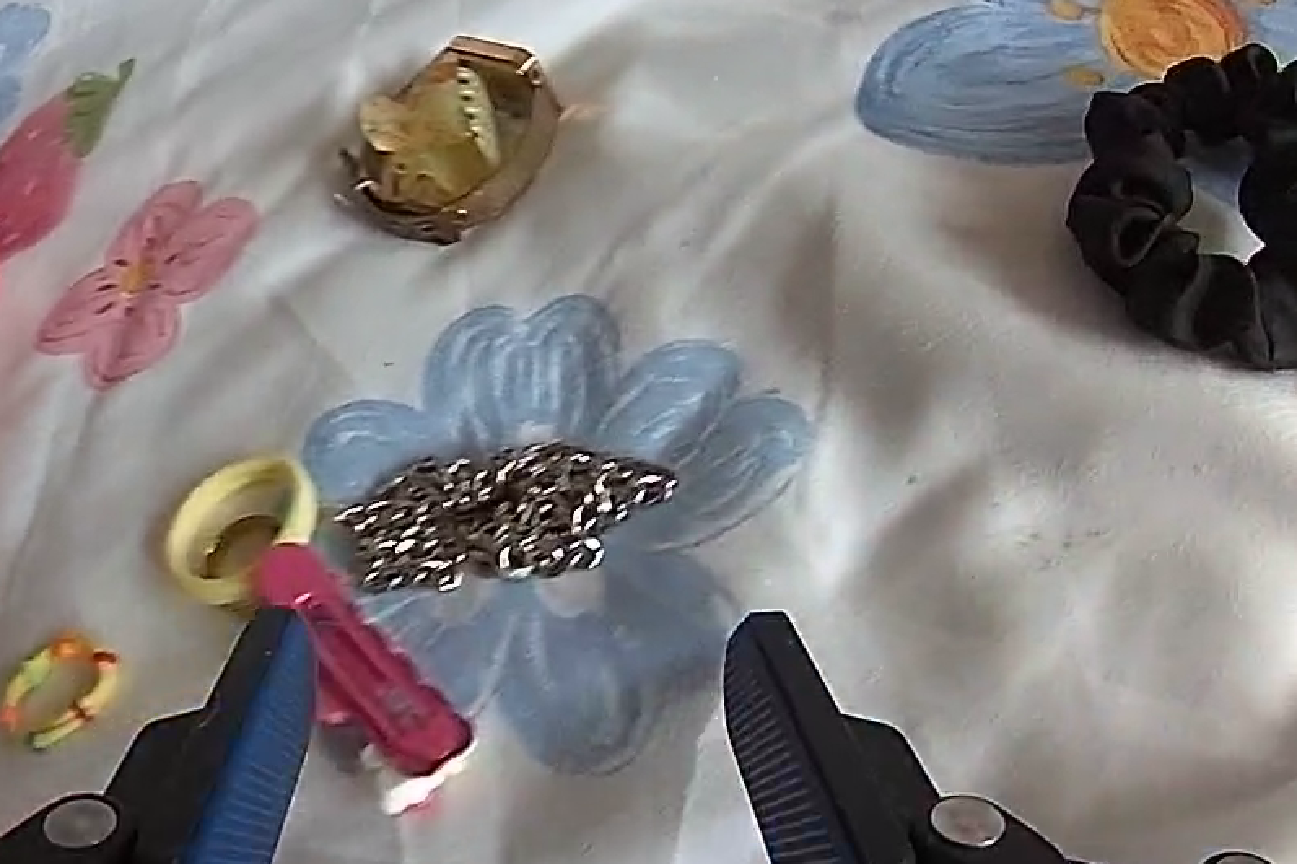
Operator: For a robot that picked up the pink clip at [370, 672], which way would it carry it to reach the black scrunchie, left or right in the frame?
Robot: Right
Operator: So the gripper opens to 7.9 centimetres. Is the gold-brown clip at [451, 160] narrow enough for it? Answer yes or no.
Robot: Yes
Operator: Destination is the gold-brown clip at [451, 160]. Moving the pink clip at [370, 672] there: closer to the camera or farther from the camera?
Robot: Farther
Operator: When the black scrunchie is moved to the gold-brown clip at [451, 160], does it go right or left in the photo?
Robot: Left
Operator: Is the black scrunchie positioned nearer to the camera than the gold-brown clip at [451, 160], or farther away from it? Answer with closer or farther.
Robot: Closer
